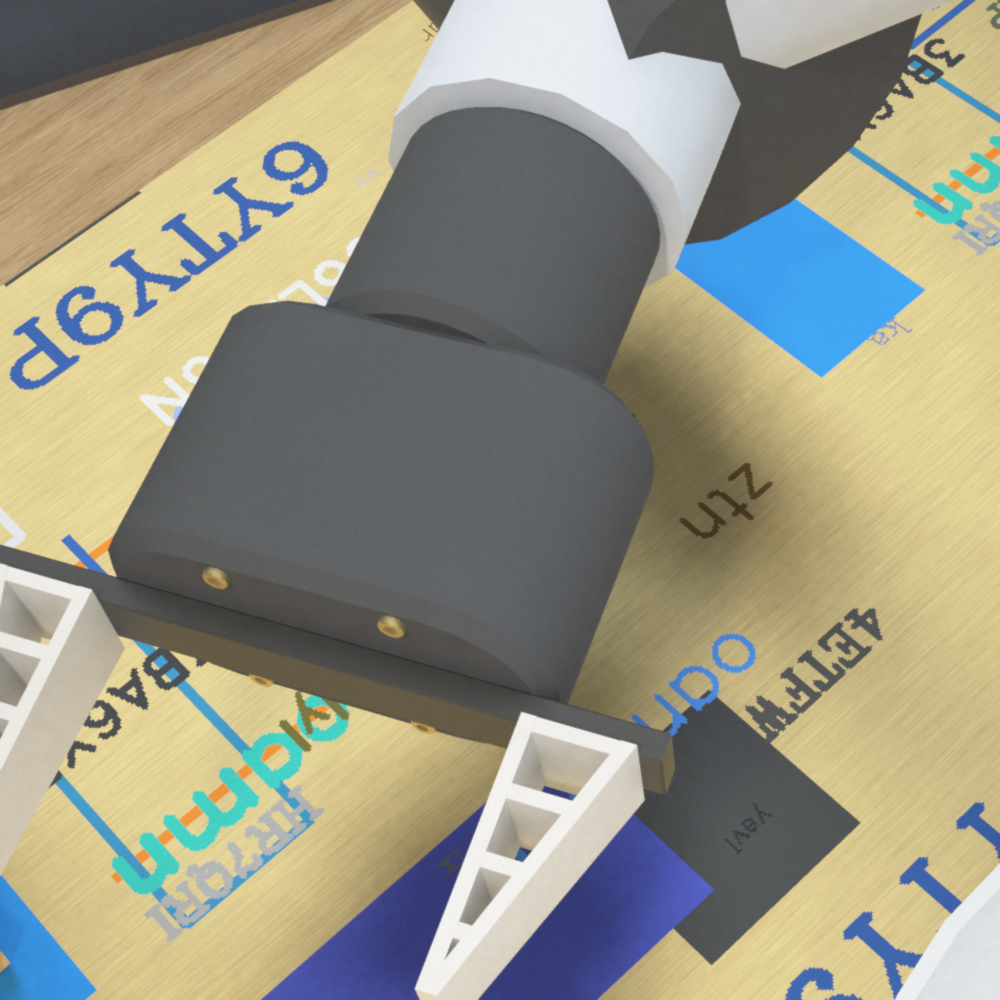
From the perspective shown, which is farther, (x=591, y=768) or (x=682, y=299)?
(x=682, y=299)

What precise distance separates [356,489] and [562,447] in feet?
0.123

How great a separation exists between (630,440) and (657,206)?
6.4 cm

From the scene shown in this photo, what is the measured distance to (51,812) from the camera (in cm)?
47.3

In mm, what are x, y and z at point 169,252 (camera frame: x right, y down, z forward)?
(-93, -70, 566)

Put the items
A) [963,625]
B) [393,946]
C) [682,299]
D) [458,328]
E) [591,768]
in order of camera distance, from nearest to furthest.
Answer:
[591,768]
[458,328]
[393,946]
[963,625]
[682,299]

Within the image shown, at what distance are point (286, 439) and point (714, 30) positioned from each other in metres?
0.126

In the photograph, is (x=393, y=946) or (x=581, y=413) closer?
(x=581, y=413)

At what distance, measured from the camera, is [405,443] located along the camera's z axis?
0.358 meters

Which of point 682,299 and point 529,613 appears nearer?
point 529,613

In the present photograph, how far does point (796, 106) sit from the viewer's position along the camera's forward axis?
0.441 m

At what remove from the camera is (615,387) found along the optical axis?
1.725 ft

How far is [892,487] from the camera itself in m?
0.501

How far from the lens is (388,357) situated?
1.212 ft

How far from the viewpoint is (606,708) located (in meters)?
0.475

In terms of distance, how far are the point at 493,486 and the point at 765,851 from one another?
14.2cm

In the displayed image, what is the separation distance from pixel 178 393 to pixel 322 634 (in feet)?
0.631

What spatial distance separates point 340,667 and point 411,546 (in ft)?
0.089

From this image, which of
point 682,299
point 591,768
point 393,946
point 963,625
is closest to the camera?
point 591,768

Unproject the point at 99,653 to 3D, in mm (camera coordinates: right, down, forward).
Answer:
(-75, 29, 375)

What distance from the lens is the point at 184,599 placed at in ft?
1.207

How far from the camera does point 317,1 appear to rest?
187.4cm

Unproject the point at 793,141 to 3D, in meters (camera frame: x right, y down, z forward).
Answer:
(0.066, -0.080, 0.450)
